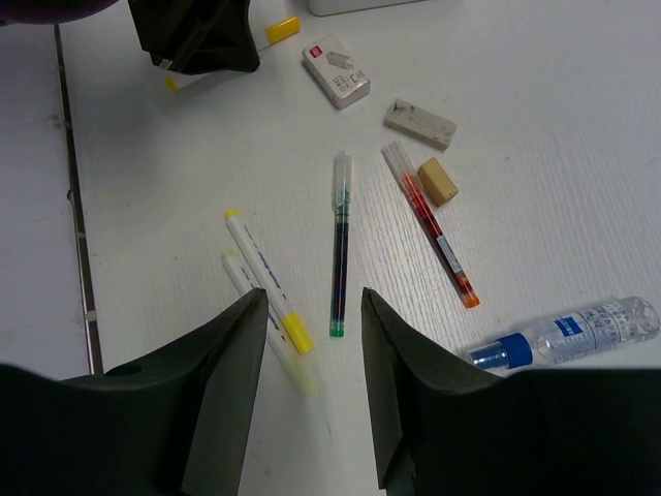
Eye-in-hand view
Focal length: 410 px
Give me the direct distance from the spot at (x=306, y=255) to the spot at (x=322, y=415). (in cm) A rough figure will do. Number only.
12
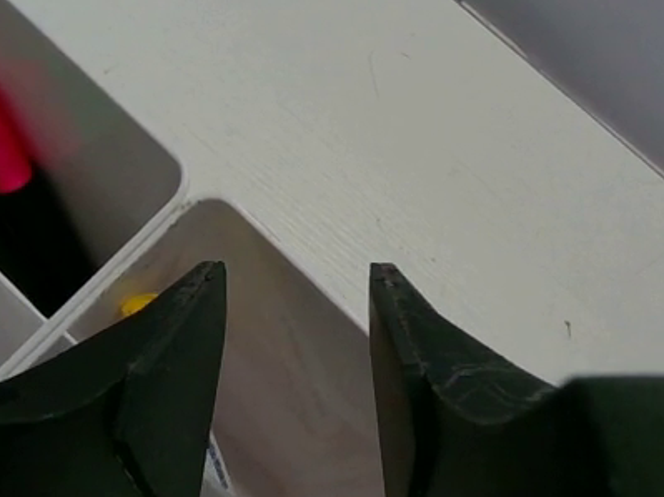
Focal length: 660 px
Give me the direct distance from the spot at (x=282, y=150) to the spot at (x=501, y=50). (in cm) A rough figure will do. Number only.
21
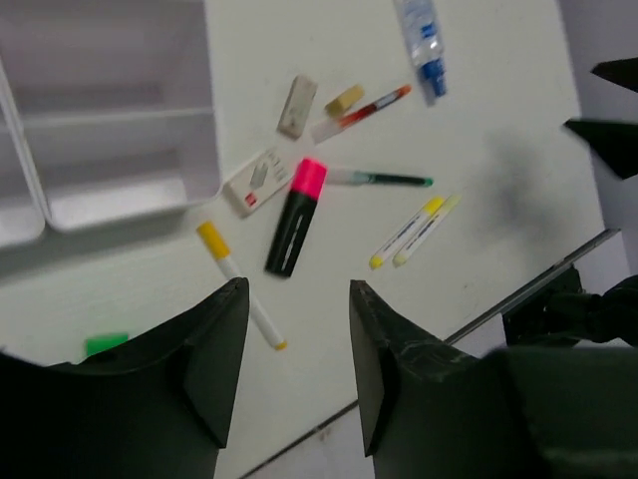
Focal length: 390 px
Give me the direct distance from the spot at (x=121, y=67) to the spot at (x=97, y=363). (in cm) A rough figure will do. Number only.
23
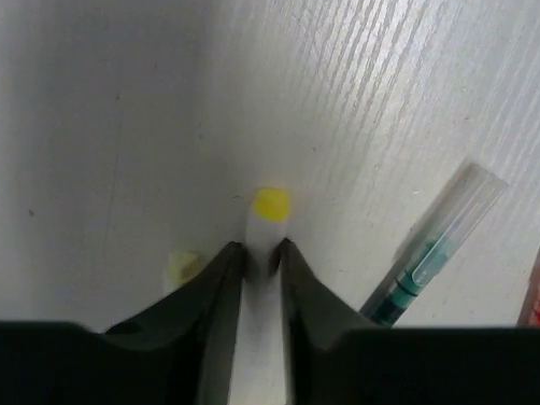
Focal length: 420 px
Give me the direct distance from the spot at (x=495, y=170) to the spot at (x=226, y=245). (in cm) A rough figure will do. Number only.
9
